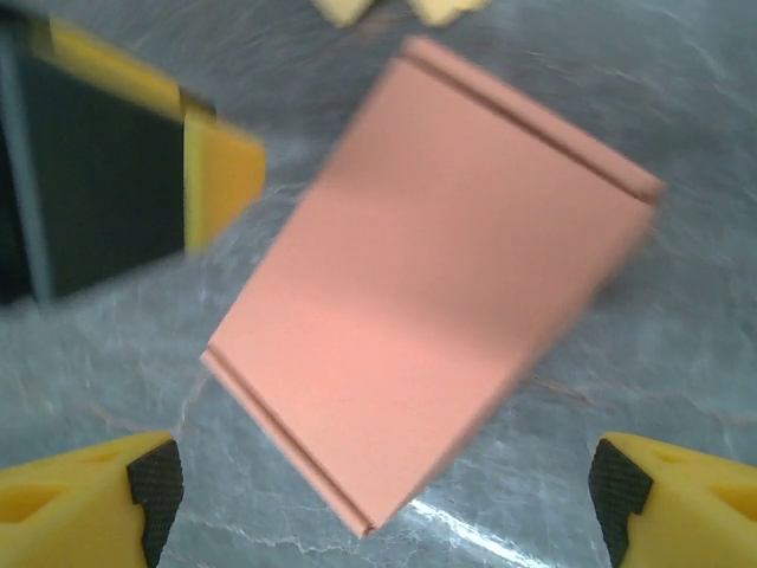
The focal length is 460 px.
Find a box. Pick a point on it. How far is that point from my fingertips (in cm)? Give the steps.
Where the fingertips would meet: at (385, 454), depth ≈ 9.3 cm
Box: at (432, 278), depth ≈ 16.0 cm
Ahead = object depth - fingertip depth = 16.0 - 9.3 = 6.7 cm
Right of the fingertips ≈ 1.7 cm
Down from the fingertips ≈ -3.6 cm
Distance = √(ahead² + right² + down²) = √(6.7² + 1.7² + (-3.6)²) = 7.8 cm
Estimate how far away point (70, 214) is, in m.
0.103
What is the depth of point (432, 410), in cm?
15.7
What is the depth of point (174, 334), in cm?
26.1
